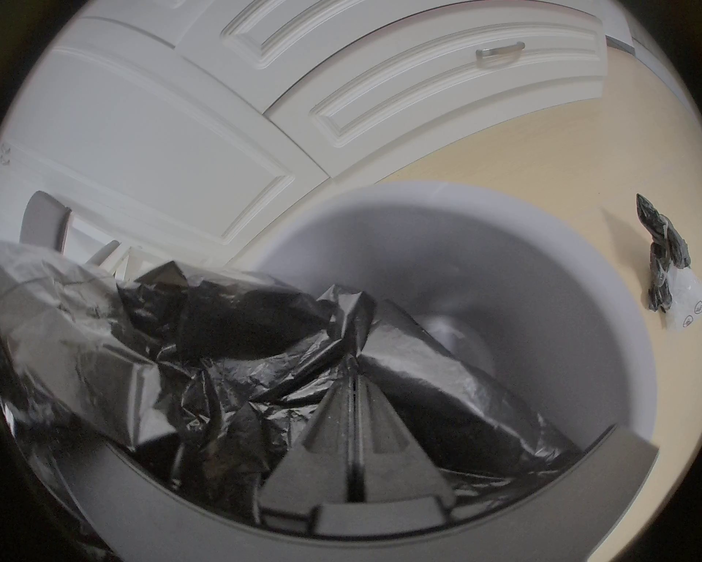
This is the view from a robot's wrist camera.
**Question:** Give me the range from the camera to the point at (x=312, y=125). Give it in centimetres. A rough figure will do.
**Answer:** 26 centimetres

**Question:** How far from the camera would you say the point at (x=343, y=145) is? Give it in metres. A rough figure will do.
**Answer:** 0.30 metres

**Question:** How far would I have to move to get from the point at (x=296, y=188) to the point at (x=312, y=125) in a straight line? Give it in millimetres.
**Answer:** 145 millimetres

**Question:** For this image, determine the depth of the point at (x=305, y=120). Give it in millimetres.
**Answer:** 248 millimetres

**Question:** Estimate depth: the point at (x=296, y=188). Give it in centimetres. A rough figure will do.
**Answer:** 38 centimetres

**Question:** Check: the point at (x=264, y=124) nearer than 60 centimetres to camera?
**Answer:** yes

